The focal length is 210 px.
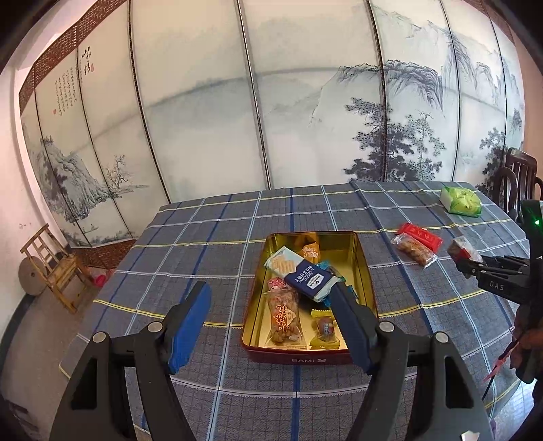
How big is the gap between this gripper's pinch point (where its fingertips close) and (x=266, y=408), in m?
0.196

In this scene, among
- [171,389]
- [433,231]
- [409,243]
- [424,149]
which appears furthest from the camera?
[424,149]

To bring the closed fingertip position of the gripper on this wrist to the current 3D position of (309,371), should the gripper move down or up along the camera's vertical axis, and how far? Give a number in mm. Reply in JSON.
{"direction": "down", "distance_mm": 151}

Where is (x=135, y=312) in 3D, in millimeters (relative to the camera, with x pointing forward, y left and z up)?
(335, 274, -167)

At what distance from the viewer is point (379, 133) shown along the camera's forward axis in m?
0.681

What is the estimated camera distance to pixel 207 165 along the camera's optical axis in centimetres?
82.6

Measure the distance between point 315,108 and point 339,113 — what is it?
92mm

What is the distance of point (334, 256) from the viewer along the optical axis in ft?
1.309

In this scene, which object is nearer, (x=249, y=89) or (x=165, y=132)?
(x=249, y=89)

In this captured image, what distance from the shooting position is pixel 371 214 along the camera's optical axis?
1.645ft

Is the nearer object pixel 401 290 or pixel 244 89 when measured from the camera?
pixel 401 290

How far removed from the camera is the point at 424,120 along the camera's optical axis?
62.1cm

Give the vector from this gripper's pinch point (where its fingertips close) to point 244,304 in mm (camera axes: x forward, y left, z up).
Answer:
(208, 44, -91)

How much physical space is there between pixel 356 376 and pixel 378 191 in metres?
0.564

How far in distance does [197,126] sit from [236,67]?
0.282 metres

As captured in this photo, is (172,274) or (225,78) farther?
(225,78)

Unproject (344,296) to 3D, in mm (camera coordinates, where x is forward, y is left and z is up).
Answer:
(96, -37, -33)

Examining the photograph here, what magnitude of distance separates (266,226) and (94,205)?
128.6 centimetres

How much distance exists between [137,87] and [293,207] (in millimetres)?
851

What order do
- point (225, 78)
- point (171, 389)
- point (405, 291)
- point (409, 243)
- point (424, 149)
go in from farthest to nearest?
point (424, 149) > point (225, 78) > point (409, 243) > point (405, 291) > point (171, 389)

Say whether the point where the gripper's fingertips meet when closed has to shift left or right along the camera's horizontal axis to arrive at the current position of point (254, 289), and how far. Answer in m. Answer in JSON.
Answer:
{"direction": "left", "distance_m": 0.024}

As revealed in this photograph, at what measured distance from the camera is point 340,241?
0.397 meters

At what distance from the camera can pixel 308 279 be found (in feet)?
1.038

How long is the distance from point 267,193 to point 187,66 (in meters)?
0.613

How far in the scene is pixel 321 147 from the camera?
753 millimetres

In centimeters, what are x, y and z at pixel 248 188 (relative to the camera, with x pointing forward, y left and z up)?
(87.9, 9.1, 18.1)

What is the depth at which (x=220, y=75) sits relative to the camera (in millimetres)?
607
